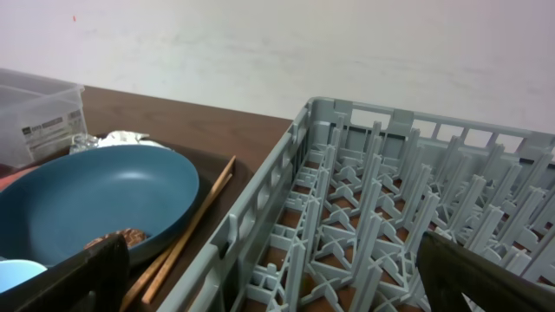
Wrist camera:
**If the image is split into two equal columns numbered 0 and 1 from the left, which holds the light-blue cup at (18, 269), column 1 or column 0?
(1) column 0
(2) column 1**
(1)

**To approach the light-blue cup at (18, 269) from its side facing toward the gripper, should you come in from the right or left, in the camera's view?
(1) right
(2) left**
(1)

